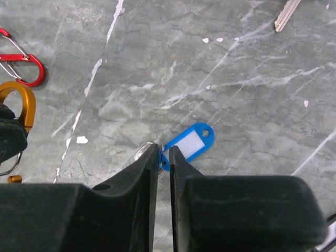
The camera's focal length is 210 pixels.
In this image, the depth of pixel <302, 96> is roughly 16.1 centimeters.
The camera sees the blue key tag at <192, 145> at a depth of 16.0 centimeters.
From the lens, pixel <315, 37> is about 15.8 centimeters away.
Pixel <121, 95> has a depth from the camera of 15.7 centimeters.
